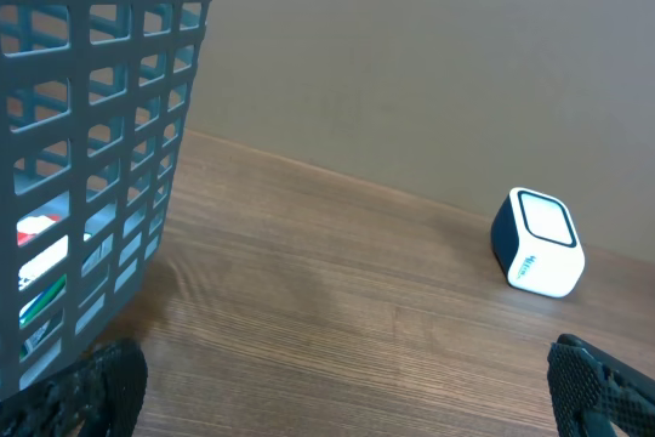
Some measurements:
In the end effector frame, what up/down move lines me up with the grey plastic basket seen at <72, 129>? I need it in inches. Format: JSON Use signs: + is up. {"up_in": 1.5}
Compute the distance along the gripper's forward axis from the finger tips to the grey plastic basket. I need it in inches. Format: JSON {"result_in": 3.0}
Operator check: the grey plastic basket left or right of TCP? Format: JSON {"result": "left"}
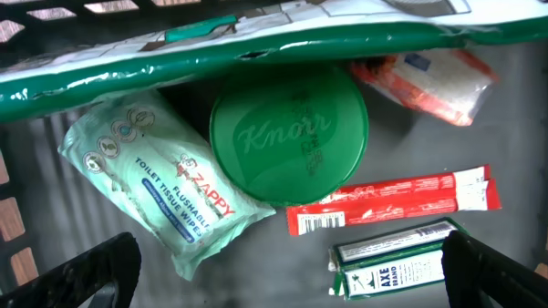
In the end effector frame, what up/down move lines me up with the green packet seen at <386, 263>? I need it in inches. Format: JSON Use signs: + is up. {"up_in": -3.5}
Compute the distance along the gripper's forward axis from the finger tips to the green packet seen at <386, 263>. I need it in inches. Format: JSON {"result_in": 2.9}
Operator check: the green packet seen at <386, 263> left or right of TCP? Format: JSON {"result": "right"}
